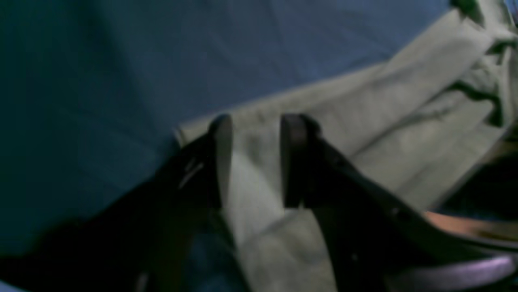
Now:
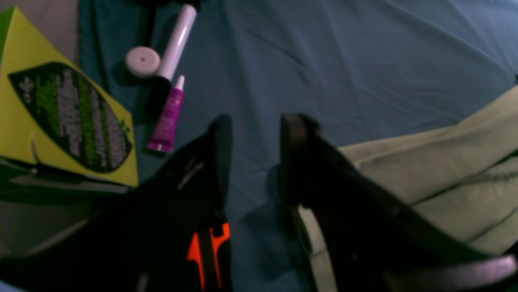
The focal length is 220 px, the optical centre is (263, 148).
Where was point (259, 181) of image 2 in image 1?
[146, 165]
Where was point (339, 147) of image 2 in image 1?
[259, 101]
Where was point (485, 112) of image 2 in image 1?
[416, 45]
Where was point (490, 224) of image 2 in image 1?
[421, 166]
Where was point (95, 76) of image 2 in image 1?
out of view
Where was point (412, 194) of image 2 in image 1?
[350, 148]
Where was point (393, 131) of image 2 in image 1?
[325, 73]
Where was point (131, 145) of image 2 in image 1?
out of view
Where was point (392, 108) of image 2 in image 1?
[322, 42]
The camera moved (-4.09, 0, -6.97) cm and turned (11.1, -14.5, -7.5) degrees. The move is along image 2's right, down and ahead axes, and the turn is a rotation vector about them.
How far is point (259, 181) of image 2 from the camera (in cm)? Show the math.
Same point in image 1: (146, 165)
Lens distortion: small
Corrected for the turn = (146, 165) rotated by (-11.1, 14.5, 7.5) degrees = (204, 194)
Parallax in x = 204 - 259 = -55 px
Pixels from centre = 204 - 263 = -59 px
Depth = (focal length * move right - pixels from centre * move ahead) / parallax = (220 * (-4.09) - (-59) * (-6.97)) / (-55) = (-899.8 - 411.23) / (-55) = -1311.03 / (-55) = 23.8 cm
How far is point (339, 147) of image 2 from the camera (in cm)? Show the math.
Same point in image 1: (259, 101)
Lens distortion: small
Corrected for the turn = (259, 101) rotated by (-11.1, 14.5, 7.5) degrees = (319, 147)
Parallax in x = 319 - 339 = -20 px
Pixels from centre = 319 - 263 = 56 px
Depth = (focal length * move right - pixels from centre * move ahead) / parallax = (220 * (-4.09) - 56 * (-6.97)) / (-20) = (-899.8 - (-390.32)) / (-20) = -509.48 / (-20) = 25.5 cm
